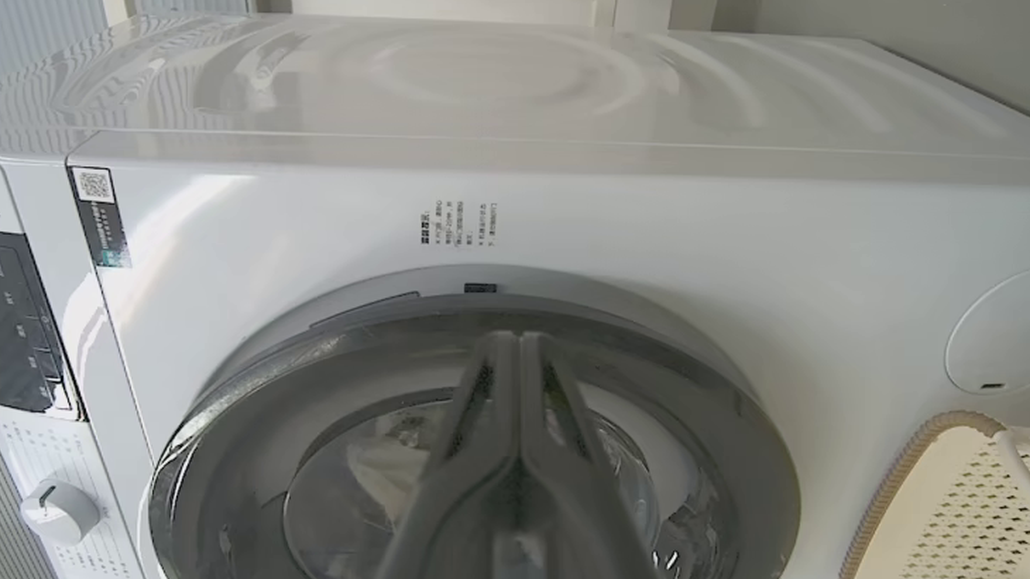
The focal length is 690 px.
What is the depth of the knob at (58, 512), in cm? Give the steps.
Physical size ≈ 5.1 cm
Edge pixels: (34, 490), (84, 536)
Size in pixels = √((84 − 34)² + (536 − 490)²) = 68 px
Depth = focal length × physical size ÷ size in pixels = 690 × 5.1 ÷ 68 = 51.7 cm
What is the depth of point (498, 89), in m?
0.51
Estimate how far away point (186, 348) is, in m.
0.44
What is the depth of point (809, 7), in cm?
86.7
